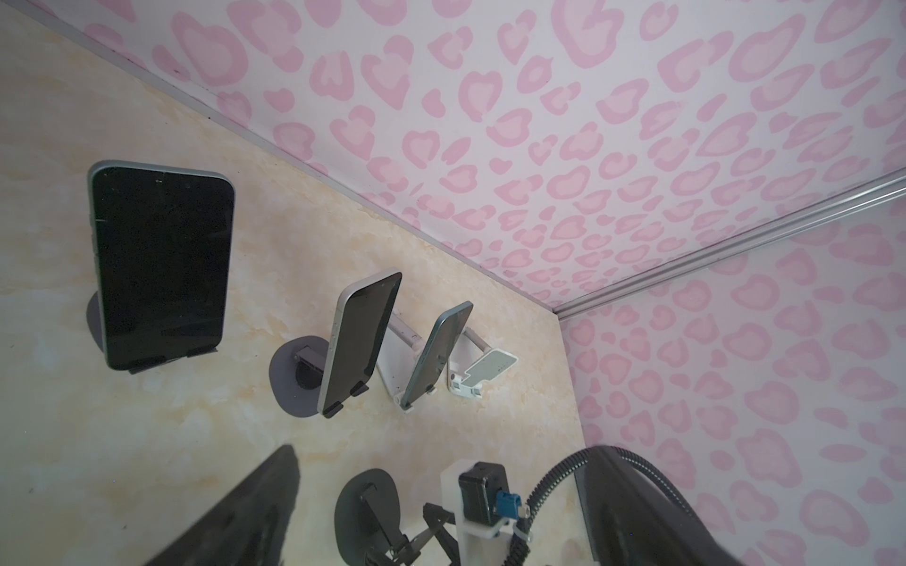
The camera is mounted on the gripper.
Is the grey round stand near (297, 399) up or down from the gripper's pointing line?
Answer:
down
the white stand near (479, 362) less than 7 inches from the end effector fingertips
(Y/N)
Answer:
N
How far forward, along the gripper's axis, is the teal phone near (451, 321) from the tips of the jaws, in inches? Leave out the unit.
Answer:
9.7
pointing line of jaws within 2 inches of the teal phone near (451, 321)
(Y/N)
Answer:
N
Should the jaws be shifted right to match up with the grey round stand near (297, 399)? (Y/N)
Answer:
N
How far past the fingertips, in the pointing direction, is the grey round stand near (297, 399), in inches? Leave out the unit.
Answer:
7.6
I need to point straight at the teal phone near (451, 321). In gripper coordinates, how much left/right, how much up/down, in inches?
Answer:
right 0.4, then down 4.6
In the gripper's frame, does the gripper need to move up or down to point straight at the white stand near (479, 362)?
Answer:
down
